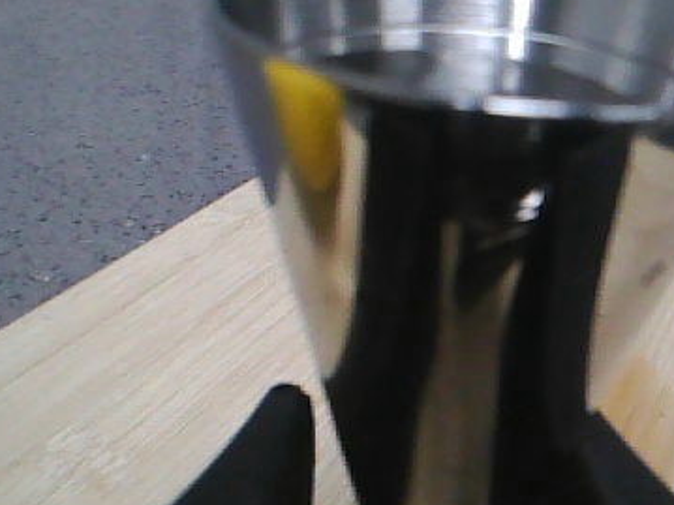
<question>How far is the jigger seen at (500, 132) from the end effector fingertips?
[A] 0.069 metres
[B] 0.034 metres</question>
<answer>A</answer>
